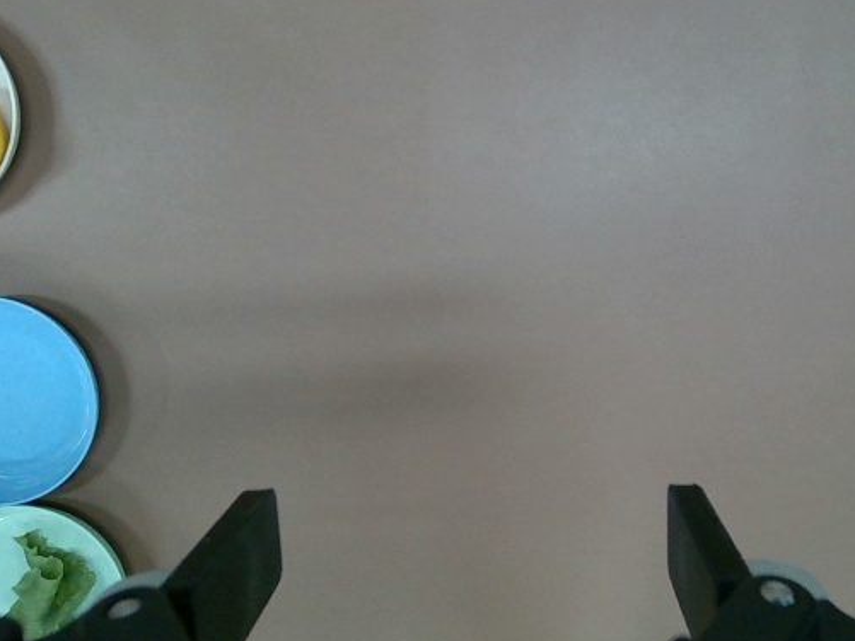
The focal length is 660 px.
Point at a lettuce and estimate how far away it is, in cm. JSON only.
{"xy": [58, 580], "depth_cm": 62.8}
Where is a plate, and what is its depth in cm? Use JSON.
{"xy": [31, 375], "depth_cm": 62.3}
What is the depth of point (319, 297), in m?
0.62
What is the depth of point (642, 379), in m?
0.63
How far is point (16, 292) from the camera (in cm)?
62.3
